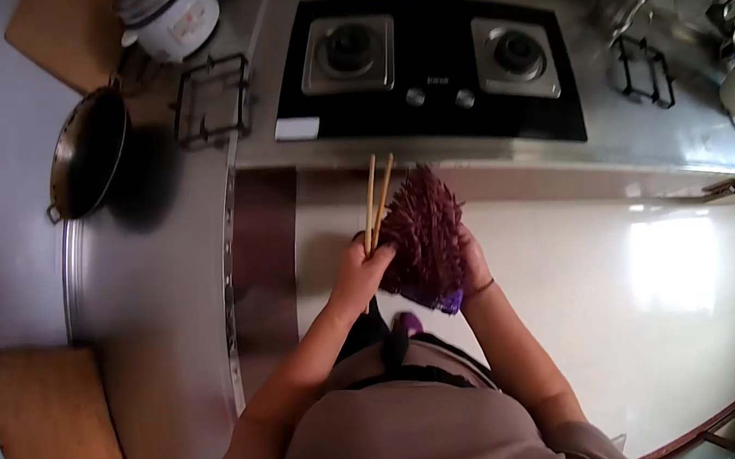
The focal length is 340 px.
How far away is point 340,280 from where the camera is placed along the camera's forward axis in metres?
0.43

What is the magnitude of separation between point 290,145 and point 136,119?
1.505ft

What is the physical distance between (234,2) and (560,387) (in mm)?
1196

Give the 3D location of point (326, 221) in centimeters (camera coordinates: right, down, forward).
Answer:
(-16.4, -3.0, 132.4)

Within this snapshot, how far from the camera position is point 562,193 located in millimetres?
1385

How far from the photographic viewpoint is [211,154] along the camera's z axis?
2.412 feet

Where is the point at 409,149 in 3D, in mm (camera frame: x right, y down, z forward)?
(88, -168, 692)

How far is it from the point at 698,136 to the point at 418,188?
0.96 metres

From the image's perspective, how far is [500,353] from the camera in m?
0.41

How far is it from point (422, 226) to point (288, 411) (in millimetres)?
287

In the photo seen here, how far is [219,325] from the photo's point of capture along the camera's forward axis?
68.6cm

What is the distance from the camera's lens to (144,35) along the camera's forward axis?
0.60 metres

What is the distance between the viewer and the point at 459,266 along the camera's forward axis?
0.43 metres

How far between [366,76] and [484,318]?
554 mm

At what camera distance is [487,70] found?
0.67m

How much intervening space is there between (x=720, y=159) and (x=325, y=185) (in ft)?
4.86

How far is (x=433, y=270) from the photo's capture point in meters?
0.44

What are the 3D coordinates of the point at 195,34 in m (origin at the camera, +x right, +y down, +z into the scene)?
(-0.478, -0.488, 0.686)
